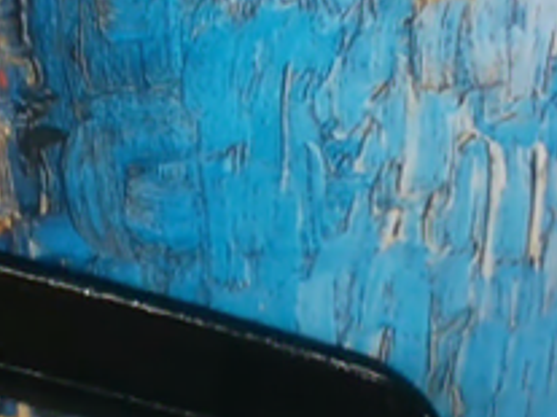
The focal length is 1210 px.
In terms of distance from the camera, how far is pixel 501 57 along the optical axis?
351mm

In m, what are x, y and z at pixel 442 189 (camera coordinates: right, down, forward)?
(0.049, -0.006, 0.373)

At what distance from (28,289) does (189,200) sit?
2.26 inches

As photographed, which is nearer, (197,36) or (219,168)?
(197,36)

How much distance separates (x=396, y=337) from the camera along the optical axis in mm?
401

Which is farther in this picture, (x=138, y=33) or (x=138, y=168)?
(x=138, y=168)

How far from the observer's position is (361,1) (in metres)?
0.34

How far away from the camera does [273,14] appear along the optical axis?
341mm

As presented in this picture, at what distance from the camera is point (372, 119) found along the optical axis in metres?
0.36

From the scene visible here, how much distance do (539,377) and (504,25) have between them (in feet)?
0.41

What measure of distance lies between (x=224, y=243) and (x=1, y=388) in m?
0.09

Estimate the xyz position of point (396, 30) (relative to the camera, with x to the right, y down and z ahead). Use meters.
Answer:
(0.033, -0.050, 0.346)

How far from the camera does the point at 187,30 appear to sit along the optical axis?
342 mm

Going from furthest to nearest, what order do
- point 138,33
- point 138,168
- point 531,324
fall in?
point 531,324 > point 138,168 > point 138,33

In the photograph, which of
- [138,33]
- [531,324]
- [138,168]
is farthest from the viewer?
[531,324]

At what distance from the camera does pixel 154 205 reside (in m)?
0.37

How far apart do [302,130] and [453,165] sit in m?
0.05

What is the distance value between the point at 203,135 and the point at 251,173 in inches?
0.77

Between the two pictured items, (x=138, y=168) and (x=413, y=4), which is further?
(x=138, y=168)

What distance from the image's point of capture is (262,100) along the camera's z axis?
1.163ft

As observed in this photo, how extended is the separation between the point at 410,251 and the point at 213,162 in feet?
0.22

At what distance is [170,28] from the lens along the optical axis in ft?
1.12

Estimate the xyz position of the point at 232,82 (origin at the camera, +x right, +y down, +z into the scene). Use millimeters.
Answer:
(-13, -37, 351)
